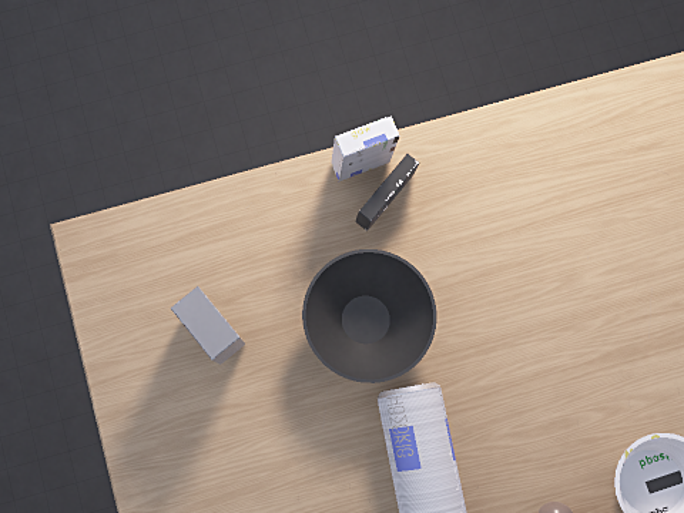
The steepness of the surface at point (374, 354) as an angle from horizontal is 47 deg.
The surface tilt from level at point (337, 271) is 54 deg.
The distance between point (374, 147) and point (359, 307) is 14.2cm.
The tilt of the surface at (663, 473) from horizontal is 0 deg.
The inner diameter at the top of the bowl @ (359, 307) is 10.5cm.
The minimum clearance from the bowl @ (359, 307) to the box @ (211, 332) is 5.1cm.
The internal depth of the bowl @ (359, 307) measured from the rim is 3.9cm.
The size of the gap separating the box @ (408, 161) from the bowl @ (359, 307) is 2.3cm.
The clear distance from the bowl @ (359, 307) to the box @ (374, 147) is 7.1cm.
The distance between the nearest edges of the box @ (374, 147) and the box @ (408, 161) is 1.0cm.
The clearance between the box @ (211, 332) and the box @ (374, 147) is 15.6cm.
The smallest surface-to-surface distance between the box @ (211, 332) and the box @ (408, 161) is 14.3cm.
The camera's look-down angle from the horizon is 80 deg.
